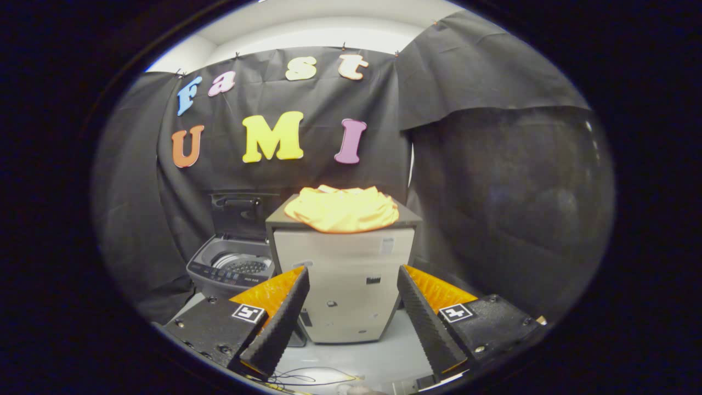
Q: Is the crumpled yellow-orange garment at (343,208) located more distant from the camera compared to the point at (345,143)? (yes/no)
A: No
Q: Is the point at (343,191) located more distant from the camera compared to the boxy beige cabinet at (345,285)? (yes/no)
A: Yes
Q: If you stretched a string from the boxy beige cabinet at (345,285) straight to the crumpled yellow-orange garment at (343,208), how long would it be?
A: 26.9 centimetres
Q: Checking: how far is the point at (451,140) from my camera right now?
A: 61.2 centimetres
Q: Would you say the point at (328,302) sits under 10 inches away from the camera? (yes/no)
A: No
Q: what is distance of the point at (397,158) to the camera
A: 96.6 centimetres
